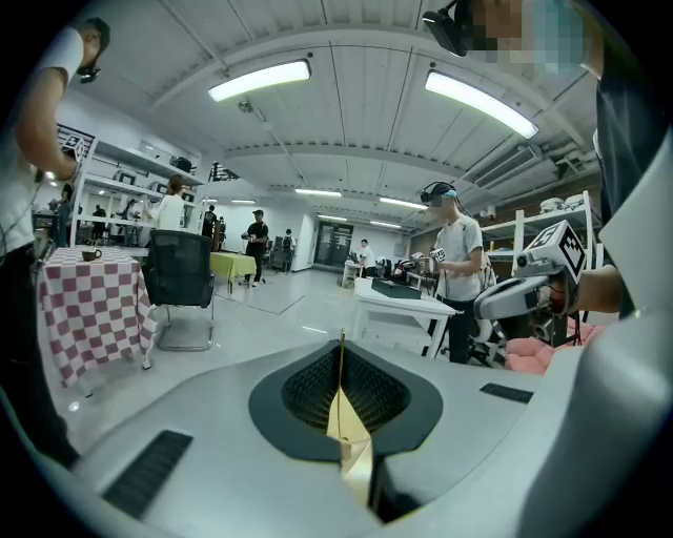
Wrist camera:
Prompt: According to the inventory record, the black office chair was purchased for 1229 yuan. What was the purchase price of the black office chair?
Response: The black office chair was purchased for 1229 yuan.

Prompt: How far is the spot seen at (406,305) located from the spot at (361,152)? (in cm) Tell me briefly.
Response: About 279 centimeters.

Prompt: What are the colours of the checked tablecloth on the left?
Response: Dusty pink and white.

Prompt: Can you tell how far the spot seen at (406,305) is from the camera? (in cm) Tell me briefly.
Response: Depth: 85 centimeters.

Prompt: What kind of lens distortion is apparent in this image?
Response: The image exhibits strong fisheye distortion, with curved lines and dark, rounded corners.

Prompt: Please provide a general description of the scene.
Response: The photograph shows a large, bright indoor workspace in which several people are standing or working, some of them wearing head-mounted devices. Tables, shelving and an office chair are placed around the room. A grey gripper device occupies the foreground.

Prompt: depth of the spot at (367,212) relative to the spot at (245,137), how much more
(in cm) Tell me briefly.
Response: Just about 245 centimeters.

